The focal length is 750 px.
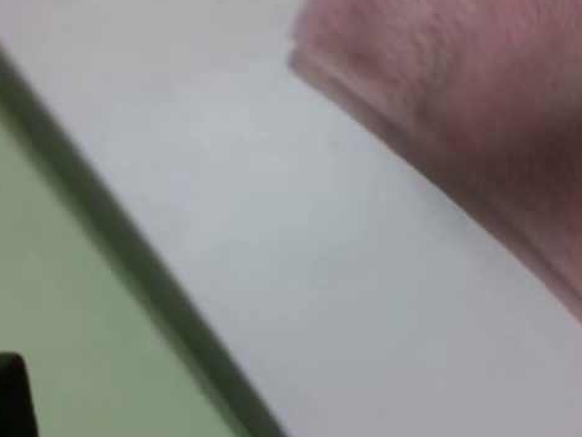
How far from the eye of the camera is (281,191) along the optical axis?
23.9cm

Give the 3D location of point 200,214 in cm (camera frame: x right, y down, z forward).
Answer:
(-3.0, -0.1, 25.1)

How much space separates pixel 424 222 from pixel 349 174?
2.7 centimetres

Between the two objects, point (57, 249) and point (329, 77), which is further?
point (57, 249)

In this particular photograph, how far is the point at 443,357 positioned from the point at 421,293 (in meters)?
0.02

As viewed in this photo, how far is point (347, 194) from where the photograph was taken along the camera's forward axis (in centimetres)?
23.2

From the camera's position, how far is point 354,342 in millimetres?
248

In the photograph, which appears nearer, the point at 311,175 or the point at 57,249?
the point at 311,175

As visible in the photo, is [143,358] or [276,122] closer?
[276,122]

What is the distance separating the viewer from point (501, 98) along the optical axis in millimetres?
195

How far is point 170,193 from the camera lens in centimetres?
25.2

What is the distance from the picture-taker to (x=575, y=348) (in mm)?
223

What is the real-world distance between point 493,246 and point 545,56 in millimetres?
60

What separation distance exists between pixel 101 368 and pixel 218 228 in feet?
0.25

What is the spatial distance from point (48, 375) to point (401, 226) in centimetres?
15.3

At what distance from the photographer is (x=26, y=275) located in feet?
0.92

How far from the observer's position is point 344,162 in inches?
8.99

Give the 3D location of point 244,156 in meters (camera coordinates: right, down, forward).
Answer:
(-0.015, -0.020, 0.239)

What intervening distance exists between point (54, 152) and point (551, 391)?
18.1 centimetres

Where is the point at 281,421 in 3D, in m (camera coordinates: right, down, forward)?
(-0.003, 0.071, 0.266)

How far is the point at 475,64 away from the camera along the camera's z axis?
0.641ft
